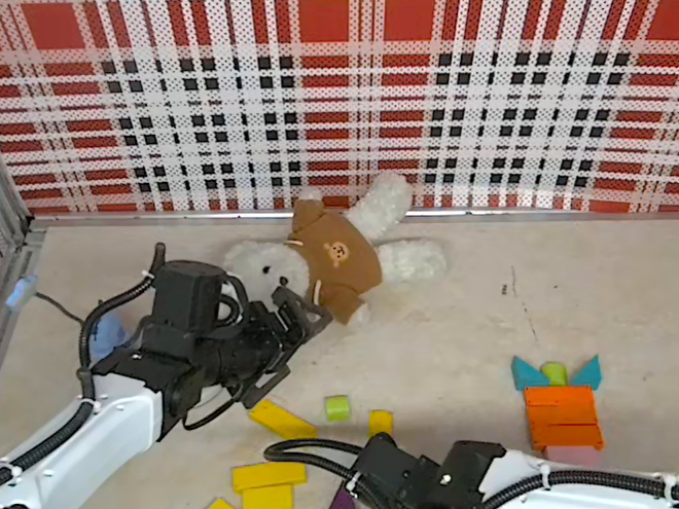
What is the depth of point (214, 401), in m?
1.016
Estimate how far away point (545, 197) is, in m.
1.277
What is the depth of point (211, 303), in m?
0.712
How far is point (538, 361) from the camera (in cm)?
105.3
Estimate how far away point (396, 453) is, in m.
0.691
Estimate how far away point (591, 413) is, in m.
0.991
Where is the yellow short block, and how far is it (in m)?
(258, 501), 0.915 m
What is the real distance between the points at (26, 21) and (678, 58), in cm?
89.3
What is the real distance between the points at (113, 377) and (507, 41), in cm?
72.3
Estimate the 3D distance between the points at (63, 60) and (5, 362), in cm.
43.1
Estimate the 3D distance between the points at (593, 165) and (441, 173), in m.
0.244
